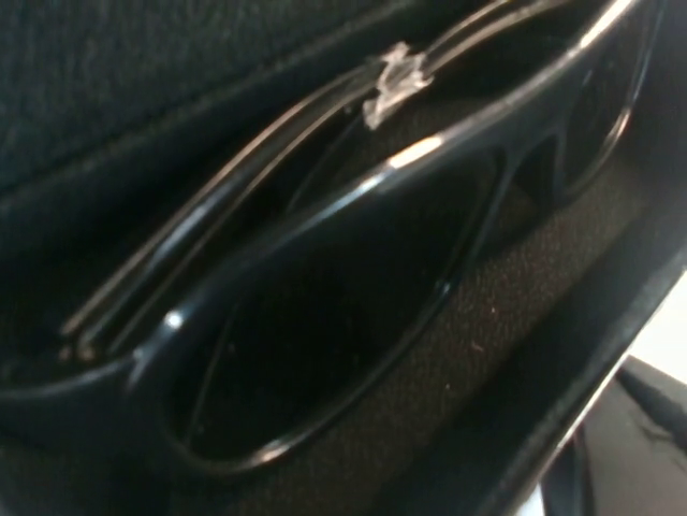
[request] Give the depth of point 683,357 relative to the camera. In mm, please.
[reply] 140 mm
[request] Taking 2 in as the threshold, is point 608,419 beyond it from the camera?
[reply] Yep
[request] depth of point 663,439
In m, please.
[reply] 0.083 m
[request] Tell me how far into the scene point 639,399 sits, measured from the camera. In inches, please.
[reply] 3.7 in
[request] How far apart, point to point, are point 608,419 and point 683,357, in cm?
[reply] 6.7 cm
